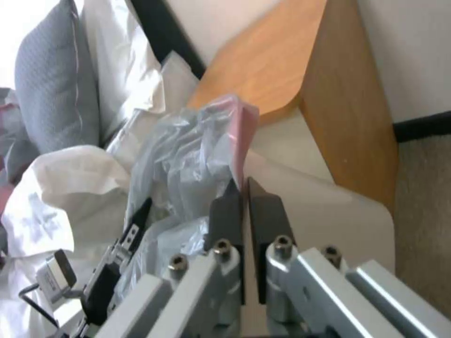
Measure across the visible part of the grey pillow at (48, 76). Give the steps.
Real size ≈ 21.8 cm
Edge pixels: (15, 82), (92, 70)
Apparent size = √((92 - 15)² + (82 - 70)²) = 78 px
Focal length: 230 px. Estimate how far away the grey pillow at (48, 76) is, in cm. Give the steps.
Distance from the camera = focal length · real size / apparent size = 230 · 21.8 / 78 = 64.3 cm
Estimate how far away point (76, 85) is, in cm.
62.2
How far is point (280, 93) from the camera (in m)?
0.345
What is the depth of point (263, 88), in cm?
39.1
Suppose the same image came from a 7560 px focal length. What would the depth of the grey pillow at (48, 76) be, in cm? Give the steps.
Distance from the camera = focal length · real size / apparent size = 7560 · 21.8 / 78 = 2112.9 cm
